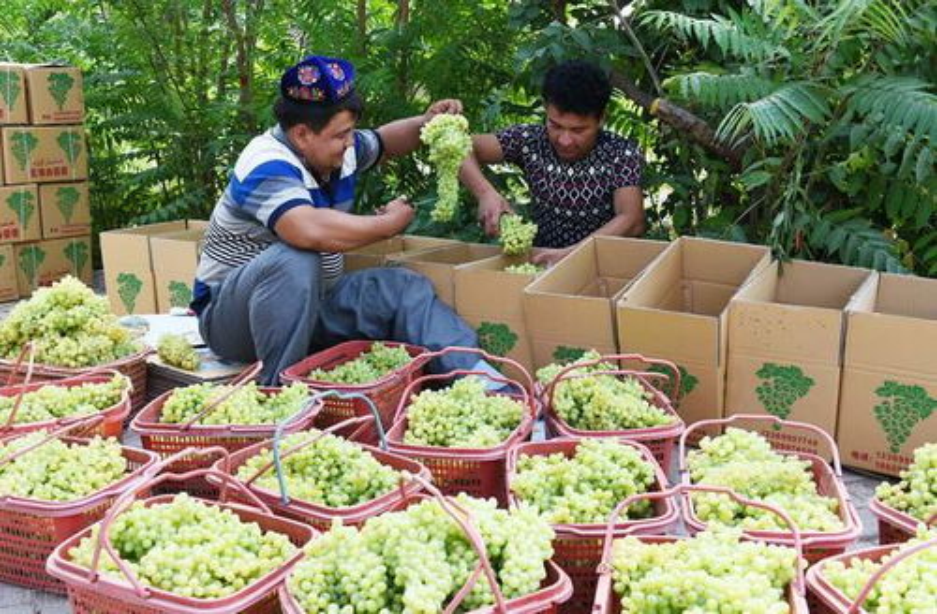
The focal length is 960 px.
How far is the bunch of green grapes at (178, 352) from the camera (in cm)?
403.5
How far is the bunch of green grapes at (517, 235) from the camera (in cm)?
429.3
